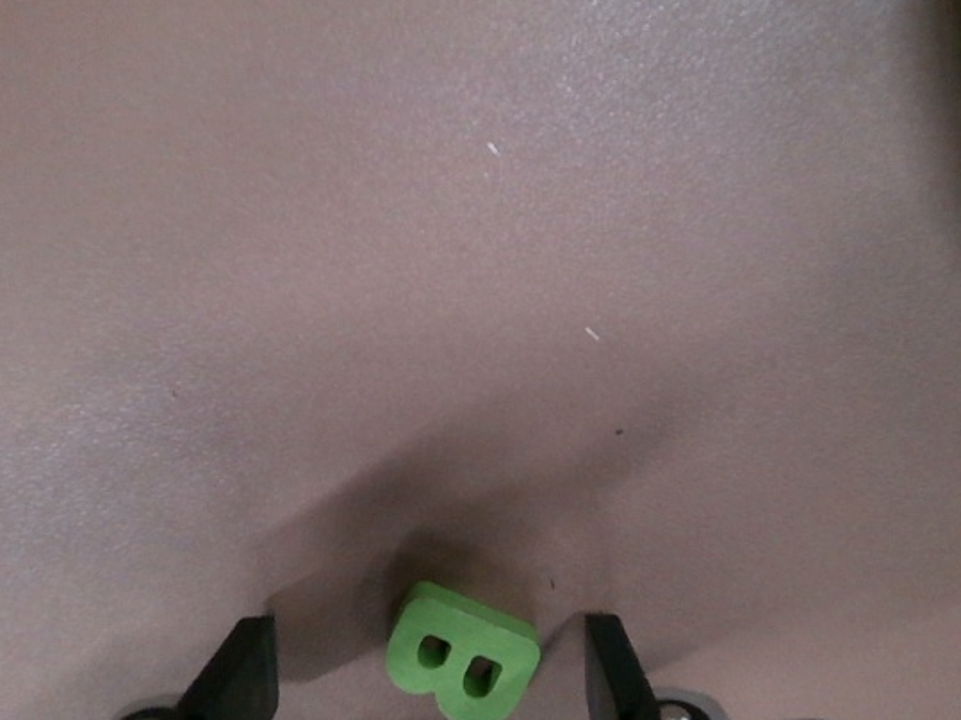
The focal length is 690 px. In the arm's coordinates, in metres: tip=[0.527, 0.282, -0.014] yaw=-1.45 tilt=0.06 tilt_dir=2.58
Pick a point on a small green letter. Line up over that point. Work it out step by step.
Small green letter: at (457, 649)
Going straight down, the gripper lands at: (429, 640)
Gap right in the image ≈ 0.008 m
Gap up in the image ≈ 0.006 m
Image right, in the arm's axes = (cos(yaw), sin(yaw)) = (cos(-1.45), sin(-1.45)) = (0.121, -0.993)
Image up, in the arm's axes = (-sin(yaw), cos(yaw)) = (0.993, 0.121)
Move = gap right · image right + gap up · image up = 0.008 · (0.121, -0.993) + 0.006 · (0.993, 0.121) = (0.007, -0.007) m
Target = tip + move = (0.527, 0.282) + (0.007, -0.007) = (0.534, 0.275) m
Distance to move = √(0.007² + (-0.007)²) = 0.010 m
Already lined up (within 0.02 m)? 0.010 < 0.02, so yes
